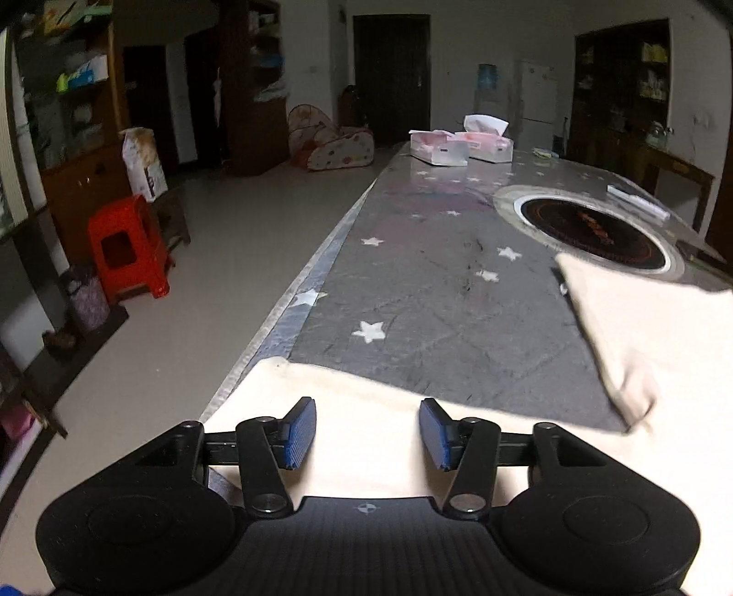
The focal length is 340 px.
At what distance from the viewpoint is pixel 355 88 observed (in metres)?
3.72

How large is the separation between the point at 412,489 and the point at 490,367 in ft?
0.32

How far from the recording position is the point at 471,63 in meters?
3.48

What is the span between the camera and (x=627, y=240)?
1.263ft

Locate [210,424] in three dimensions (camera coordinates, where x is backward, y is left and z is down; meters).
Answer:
(-0.158, 0.082, 0.053)

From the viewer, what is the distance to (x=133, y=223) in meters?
1.30

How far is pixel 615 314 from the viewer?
229 millimetres

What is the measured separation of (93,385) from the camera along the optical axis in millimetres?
1032

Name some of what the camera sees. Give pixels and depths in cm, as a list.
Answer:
- stool (126, 245): 135.8 cm

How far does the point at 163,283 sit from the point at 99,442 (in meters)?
0.93

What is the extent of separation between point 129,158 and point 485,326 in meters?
2.06

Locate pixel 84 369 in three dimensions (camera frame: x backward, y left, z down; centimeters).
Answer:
(-110.0, 125.7, 20.9)

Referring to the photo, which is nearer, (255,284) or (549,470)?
(549,470)

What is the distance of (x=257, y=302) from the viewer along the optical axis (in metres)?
1.44

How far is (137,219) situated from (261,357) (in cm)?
159.5

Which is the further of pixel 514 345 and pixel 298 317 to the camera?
pixel 298 317

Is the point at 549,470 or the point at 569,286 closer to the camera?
the point at 549,470

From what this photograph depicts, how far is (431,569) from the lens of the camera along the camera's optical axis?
0.04m
